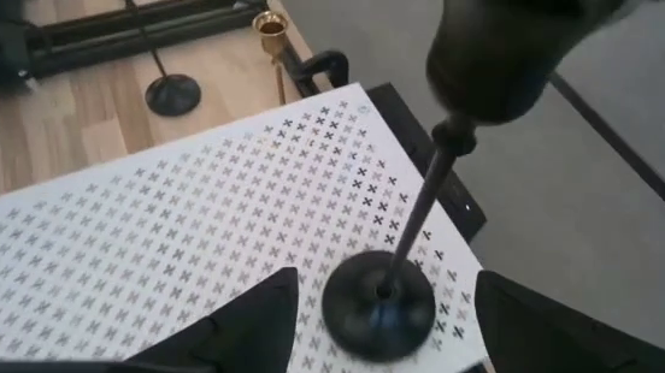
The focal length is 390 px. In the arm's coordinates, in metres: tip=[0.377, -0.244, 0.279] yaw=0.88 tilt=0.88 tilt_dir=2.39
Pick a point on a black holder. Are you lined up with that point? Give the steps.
Black holder: at (378, 302)
Where the gripper would land, going straight down: (353, 365)
Gap right in the picture ≈ 0.012 m
Gap up in the picture ≈ 0.029 m
Picture right, in the arm's axes = (cos(yaw), sin(yaw)) = (cos(0.88), sin(0.88)) = (0.637, 0.771)
Picture up, in the arm's axes = (-sin(yaw), cos(yaw)) = (-0.771, 0.637)
Move = gap right × picture right + gap up × picture up = 0.012 × (0.637, 0.771) + 0.029 × (-0.771, 0.637) = (-0.015, 0.028) m
New position = tip + move = (0.377, -0.244) + (-0.015, 0.028) = (0.362, -0.216) m
Length of the move = √((-0.015)² + 0.028²) = 0.032 m
Lined up (within 0.02 m)? 0.032 ≥ 0.02, so no
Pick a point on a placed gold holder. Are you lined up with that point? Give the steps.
Placed gold holder: at (271, 23)
Where the gripper would land, going straight down: (353, 365)
Gap right in the picture ≈ -0.074 m
Gap up in the picture ≈ 0.294 m
Picture right, in the arm's axes = (cos(yaw), sin(yaw)) = (cos(0.88), sin(0.88)) = (0.637, 0.771)
Picture up, in the arm's axes = (-sin(yaw), cos(yaw)) = (-0.771, 0.637)
Move = gap right × picture right + gap up × picture up = -0.074 × (0.637, 0.771) + 0.294 × (-0.771, 0.637) = (-0.274, 0.130) m
New position = tip + move = (0.377, -0.244) + (-0.274, 0.130) = (0.103, -0.114) m
Length of the move = √((-0.274)² + 0.130²) = 0.303 m
Lined up (within 0.02 m)? 0.303 ≥ 0.02, so no
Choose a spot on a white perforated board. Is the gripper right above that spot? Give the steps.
White perforated board: at (116, 250)
Where the gripper would land, going straight down: (353, 365)
Gap right in the picture ≈ -0.151 m
Gap up in the picture ≈ 0.067 m
Picture right, in the arm's axes = (cos(yaw), sin(yaw)) = (cos(0.88), sin(0.88)) = (0.637, 0.771)
Picture up, in the arm's axes = (-sin(yaw), cos(yaw)) = (-0.771, 0.637)
Move = gap right × picture right + gap up × picture up = -0.151 × (0.637, 0.771) + 0.067 × (-0.771, 0.637) = (-0.148, -0.074) m
New position = tip + move = (0.377, -0.244) + (-0.148, -0.074) = (0.229, -0.318) m
Length of the move = √((-0.148)² + (-0.074)²) = 0.165 m
Lined up (within 0.02 m)? 0.165 ≥ 0.02, so no
